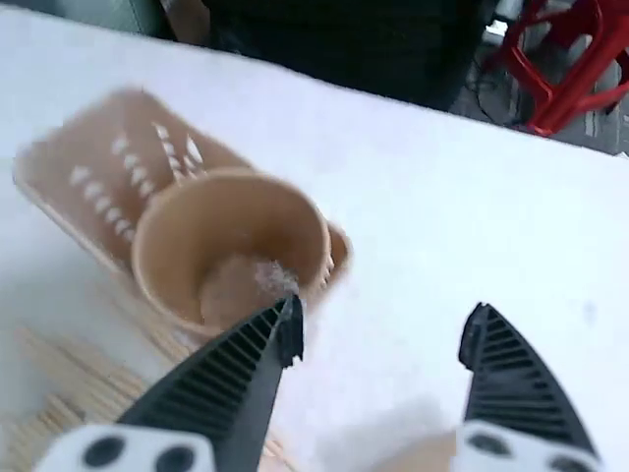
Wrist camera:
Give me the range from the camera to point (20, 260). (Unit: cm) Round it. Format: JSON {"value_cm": 35}
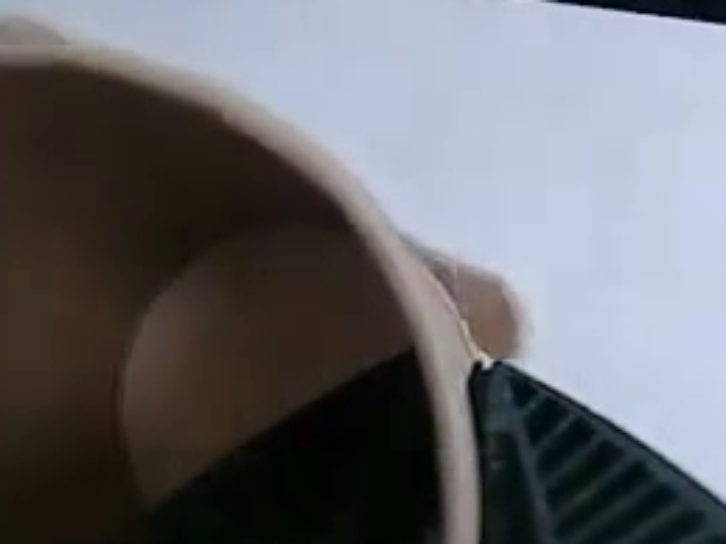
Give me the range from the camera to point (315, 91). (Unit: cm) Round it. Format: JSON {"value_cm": 47}
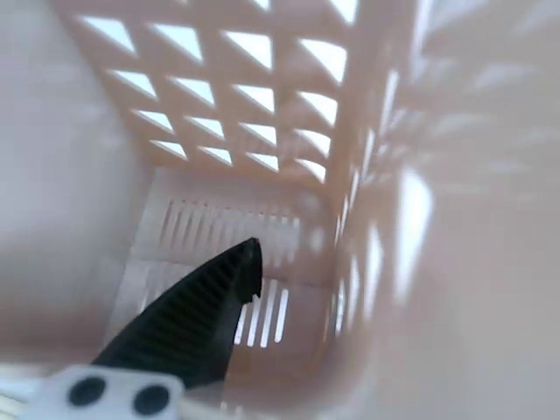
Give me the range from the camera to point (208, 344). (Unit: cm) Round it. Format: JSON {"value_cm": 10}
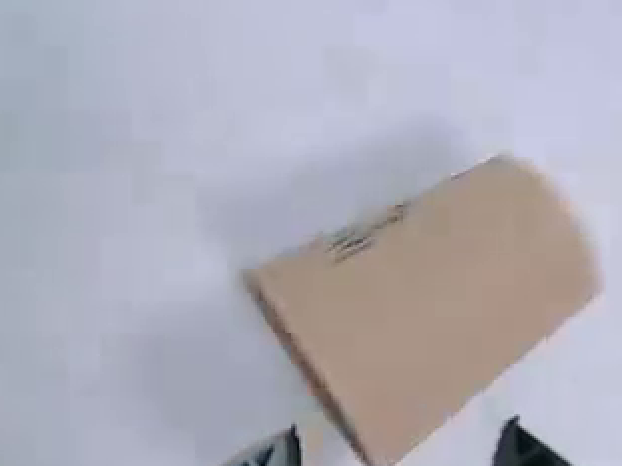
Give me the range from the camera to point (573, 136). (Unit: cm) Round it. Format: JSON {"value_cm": 33}
